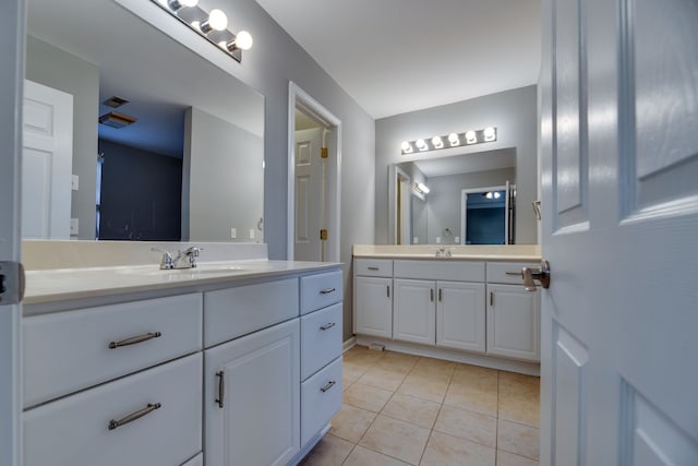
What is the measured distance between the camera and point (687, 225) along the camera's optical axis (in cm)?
23

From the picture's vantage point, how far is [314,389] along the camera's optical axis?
1307 millimetres

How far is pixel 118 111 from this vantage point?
1157 mm

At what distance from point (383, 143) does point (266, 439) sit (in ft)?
9.64

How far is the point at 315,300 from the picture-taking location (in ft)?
4.40

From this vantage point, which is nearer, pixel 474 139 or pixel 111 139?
pixel 111 139

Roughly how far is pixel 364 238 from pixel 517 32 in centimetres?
205

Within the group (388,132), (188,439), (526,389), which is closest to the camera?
(188,439)

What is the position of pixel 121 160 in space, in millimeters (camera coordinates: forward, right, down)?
(1165, -906, -287)

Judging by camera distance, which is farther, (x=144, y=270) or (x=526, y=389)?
(x=526, y=389)

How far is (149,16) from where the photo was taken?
1228 mm

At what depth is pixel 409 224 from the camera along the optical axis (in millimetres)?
3123

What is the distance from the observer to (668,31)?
27 centimetres

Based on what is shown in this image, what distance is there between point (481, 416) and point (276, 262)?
4.81 ft

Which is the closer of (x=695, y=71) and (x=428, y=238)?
(x=695, y=71)

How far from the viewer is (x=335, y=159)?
262 centimetres

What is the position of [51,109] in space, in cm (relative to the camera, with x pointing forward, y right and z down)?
(98, -99, -41)

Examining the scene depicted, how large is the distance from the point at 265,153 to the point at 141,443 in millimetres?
1471

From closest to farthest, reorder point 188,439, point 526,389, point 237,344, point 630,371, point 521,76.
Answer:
point 630,371 < point 188,439 < point 237,344 < point 526,389 < point 521,76

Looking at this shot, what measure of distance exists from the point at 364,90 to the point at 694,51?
2.74 meters

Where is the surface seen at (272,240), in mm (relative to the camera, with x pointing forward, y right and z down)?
(1844, -485, 48)

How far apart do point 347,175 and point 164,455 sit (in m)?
2.39

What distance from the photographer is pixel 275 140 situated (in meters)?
1.87
